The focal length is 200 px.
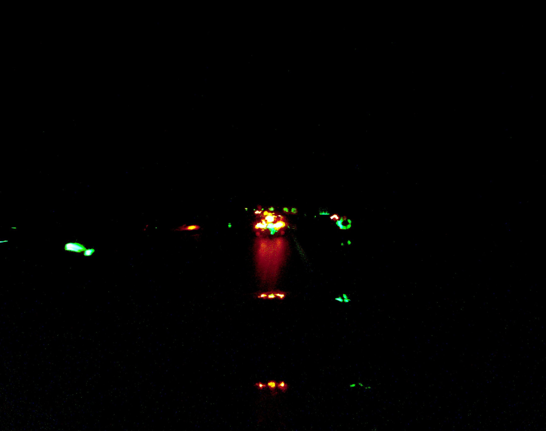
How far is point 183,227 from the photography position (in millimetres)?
8874

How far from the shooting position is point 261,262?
6.78 meters

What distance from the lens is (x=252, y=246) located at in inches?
410

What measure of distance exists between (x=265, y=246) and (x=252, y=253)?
2077 mm

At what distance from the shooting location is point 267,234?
1441 centimetres

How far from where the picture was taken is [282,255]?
7682mm

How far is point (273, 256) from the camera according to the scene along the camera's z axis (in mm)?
7515

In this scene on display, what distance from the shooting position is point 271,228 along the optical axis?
47.6 ft

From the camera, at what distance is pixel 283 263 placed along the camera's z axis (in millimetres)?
6826

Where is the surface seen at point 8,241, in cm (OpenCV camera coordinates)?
(-423, 43, 321)

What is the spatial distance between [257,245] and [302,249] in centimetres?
284

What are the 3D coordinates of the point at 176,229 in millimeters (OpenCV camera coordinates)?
(-4112, 607, 8388)

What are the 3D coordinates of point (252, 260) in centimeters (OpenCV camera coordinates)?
(-85, 157, 704)

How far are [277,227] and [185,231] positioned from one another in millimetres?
6684

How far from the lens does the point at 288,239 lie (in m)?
13.1
